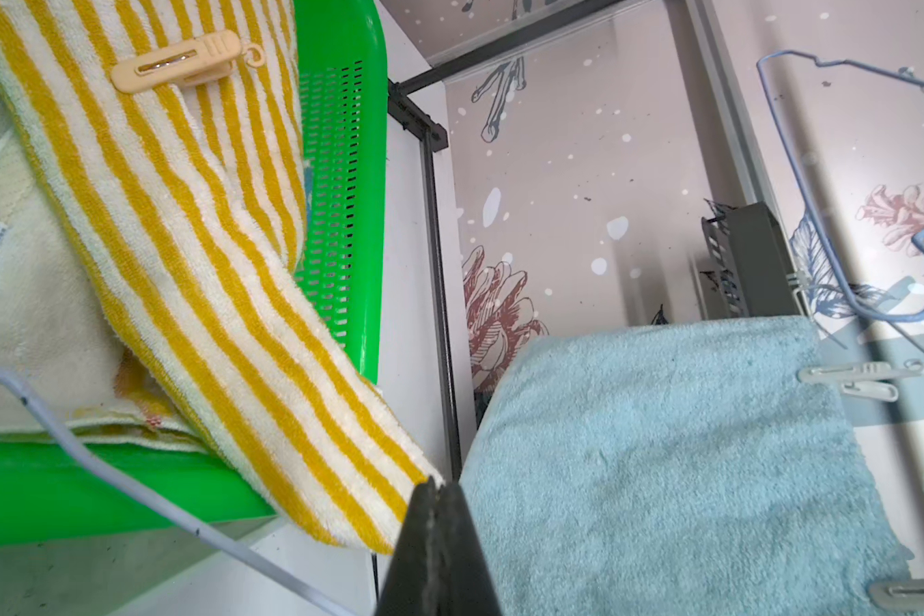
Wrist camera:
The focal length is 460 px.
Question: what's the forward distance to the striped towel at 205,306 from the fingertips along the tool axis
(in centimeters)
Answer: 10.6 centimetres

Question: How should I move — left/right, up/down — so the gripper aims at the tan clothespin at 192,62, in centimeters?
Answer: 12.3 centimetres to the left, 6.1 centimetres up

Question: In the direction the gripper is pointing, how far off is the tan clothespin at 192,62, in centimeters?
Answer: 17.8 centimetres

Question: How far is the blue towel at 670,489 laterally from where the fingertips are, in centimeters?
Answer: 18.3 centimetres to the right

